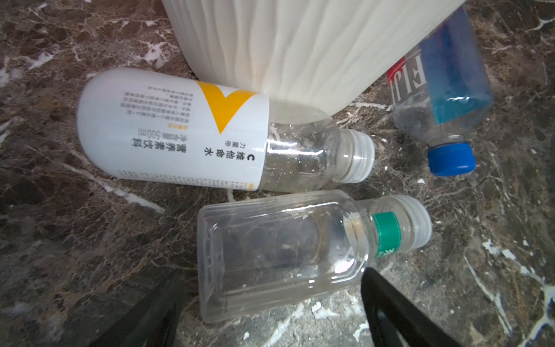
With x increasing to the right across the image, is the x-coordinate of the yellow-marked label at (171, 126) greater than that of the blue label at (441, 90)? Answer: no
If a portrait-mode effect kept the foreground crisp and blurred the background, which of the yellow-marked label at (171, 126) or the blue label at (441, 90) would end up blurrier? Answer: the blue label
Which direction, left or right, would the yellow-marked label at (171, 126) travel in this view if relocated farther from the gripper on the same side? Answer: left
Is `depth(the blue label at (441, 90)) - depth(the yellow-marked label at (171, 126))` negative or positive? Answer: positive
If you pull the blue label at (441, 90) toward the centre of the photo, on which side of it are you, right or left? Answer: left
